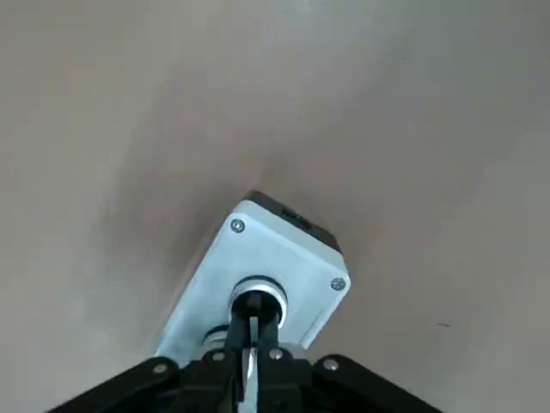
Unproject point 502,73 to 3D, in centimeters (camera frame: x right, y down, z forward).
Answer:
(13.7, -8.2, 20.0)

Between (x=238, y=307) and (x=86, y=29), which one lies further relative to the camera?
(x=86, y=29)

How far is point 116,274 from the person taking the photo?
9.52 inches

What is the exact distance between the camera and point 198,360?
109 mm

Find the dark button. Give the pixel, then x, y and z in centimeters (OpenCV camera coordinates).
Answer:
[258, 300], at (-0.8, 4.3, 15.5)

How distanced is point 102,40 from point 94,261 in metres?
0.149

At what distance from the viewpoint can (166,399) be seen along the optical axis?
0.263 ft

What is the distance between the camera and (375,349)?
24.8 cm

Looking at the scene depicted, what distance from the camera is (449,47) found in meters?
0.198

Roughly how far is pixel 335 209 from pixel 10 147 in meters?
0.223

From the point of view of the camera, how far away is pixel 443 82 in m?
0.203

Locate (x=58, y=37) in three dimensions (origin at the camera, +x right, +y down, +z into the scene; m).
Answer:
(-0.136, -0.106, 0.206)

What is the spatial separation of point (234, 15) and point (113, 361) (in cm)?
26.6

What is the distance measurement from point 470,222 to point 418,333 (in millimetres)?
89

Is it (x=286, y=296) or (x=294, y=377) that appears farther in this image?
(x=286, y=296)

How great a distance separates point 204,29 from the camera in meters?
0.201

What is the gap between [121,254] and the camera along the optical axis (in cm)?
23.8
